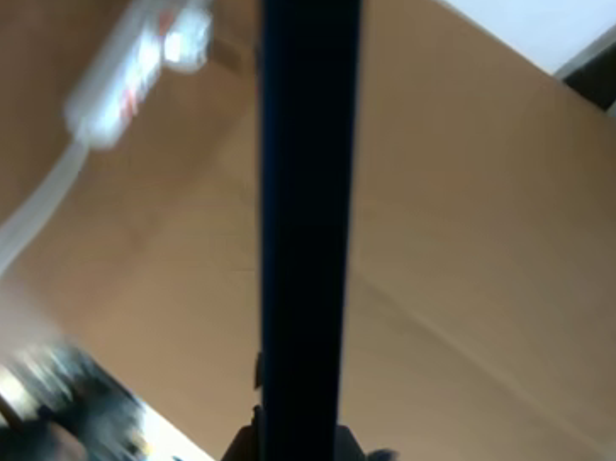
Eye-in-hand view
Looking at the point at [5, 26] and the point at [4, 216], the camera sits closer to the point at [5, 26].
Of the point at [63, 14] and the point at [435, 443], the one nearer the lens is the point at [63, 14].
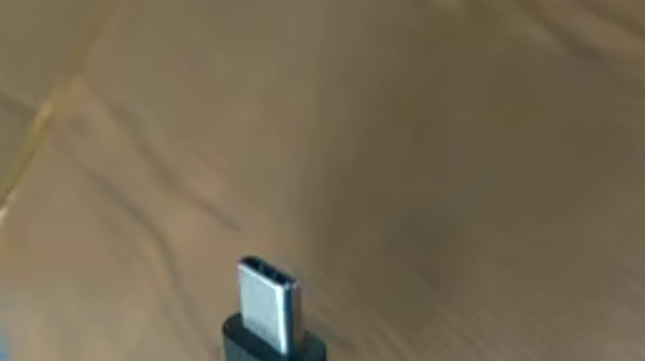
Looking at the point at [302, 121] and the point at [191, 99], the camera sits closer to the point at [302, 121].
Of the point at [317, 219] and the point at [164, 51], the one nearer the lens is the point at [317, 219].
